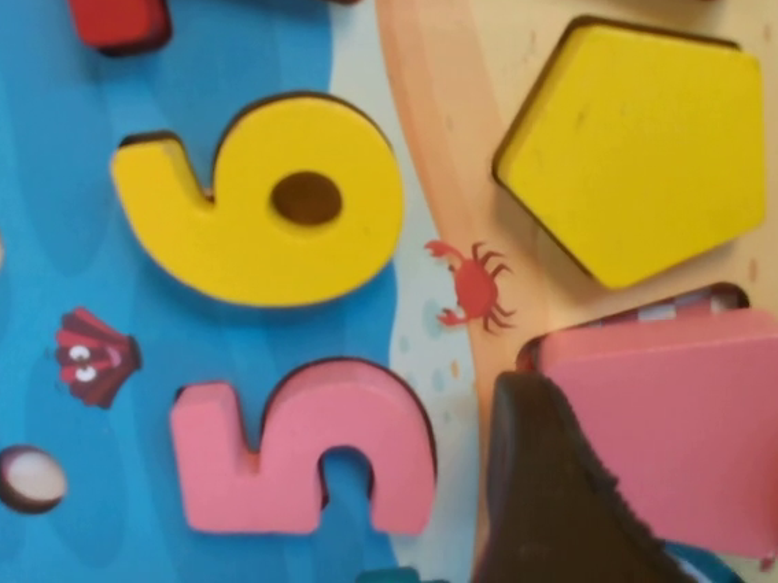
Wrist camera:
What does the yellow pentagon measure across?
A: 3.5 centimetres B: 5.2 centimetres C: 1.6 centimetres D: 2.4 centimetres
A
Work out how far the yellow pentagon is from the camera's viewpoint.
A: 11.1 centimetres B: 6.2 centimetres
A
